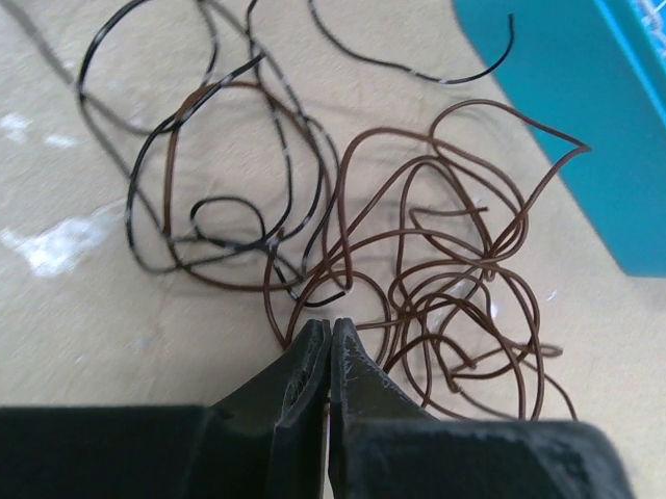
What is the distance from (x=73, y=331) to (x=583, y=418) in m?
0.220

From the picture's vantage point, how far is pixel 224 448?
39 millimetres

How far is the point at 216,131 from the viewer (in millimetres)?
143

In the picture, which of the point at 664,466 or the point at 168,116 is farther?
the point at 664,466

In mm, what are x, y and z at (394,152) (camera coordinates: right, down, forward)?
(24, -37, 169)

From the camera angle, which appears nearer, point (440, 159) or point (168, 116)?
point (168, 116)

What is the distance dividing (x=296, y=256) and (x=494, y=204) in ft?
0.305

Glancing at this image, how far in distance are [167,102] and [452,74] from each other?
112mm

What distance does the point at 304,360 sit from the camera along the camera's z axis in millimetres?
104

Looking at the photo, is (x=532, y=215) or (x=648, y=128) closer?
(x=648, y=128)

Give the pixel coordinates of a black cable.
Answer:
(147, 156)

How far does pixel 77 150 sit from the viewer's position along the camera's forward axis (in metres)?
0.127

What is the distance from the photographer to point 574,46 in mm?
157

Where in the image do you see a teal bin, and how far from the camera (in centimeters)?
(573,135), 18.5 centimeters

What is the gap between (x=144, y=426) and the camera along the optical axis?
3.3cm

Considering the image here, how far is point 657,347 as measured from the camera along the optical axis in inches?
9.31

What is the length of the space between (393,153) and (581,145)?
8.5cm

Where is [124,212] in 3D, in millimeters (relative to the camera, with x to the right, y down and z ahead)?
(-60, -11, 132)

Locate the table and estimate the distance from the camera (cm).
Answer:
[11,343], 12.0 cm

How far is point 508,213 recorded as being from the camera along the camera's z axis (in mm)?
192
